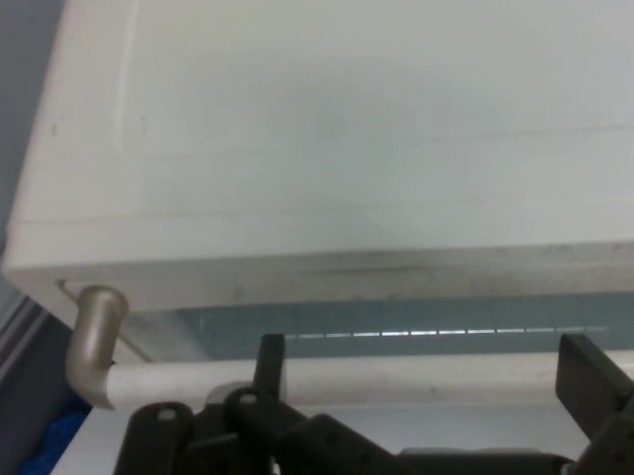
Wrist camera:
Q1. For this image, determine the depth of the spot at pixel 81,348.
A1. Maybe 256 millimeters.

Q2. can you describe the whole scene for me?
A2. a big white panel with a slightly worn surface fills the top of the view, and a pale bar held by a rounded metallic bracket runs along its lower edge. black gripper fingers reach in from the bottom, close to the bar. there's a grey area on the left with a bit of something blue in the lower corner.

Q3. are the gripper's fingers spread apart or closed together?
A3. spread apart

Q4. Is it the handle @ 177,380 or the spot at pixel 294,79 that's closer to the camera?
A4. The handle @ 177,380 is closest.

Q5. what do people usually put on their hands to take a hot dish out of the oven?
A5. oven mitts

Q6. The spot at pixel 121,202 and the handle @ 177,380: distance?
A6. Looks like 80 millimeters.

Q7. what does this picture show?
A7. a black gripper close to a pale bar handle on what looks like a white door or drawer front.

